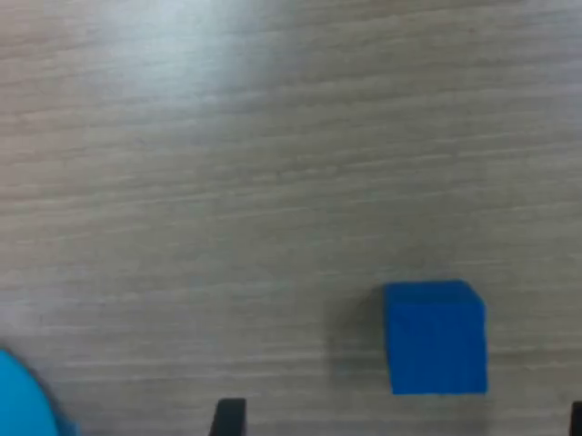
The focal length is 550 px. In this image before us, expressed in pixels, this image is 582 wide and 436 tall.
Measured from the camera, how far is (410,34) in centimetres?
16.8

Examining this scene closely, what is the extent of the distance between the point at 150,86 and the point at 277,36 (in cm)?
4.3

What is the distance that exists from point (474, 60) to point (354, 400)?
4.42 inches

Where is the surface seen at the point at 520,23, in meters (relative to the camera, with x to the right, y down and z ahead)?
(0.068, -0.058, 0.165)

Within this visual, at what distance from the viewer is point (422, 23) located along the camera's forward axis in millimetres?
167

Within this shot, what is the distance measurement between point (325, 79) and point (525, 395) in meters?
0.117

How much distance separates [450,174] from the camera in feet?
0.562

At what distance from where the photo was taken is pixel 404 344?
5.93 inches

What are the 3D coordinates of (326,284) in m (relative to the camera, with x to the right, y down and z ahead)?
(0.012, 0.021, 0.178)

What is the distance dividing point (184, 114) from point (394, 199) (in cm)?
7.1

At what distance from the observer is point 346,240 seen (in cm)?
17.6

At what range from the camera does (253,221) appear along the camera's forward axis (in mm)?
177

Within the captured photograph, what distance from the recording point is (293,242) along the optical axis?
0.177 metres

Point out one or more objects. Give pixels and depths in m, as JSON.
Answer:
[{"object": "blue cube", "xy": [435, 338], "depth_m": 0.150}, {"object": "blue bin", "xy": [20, 401], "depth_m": 0.181}]

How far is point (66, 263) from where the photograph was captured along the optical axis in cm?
18.3
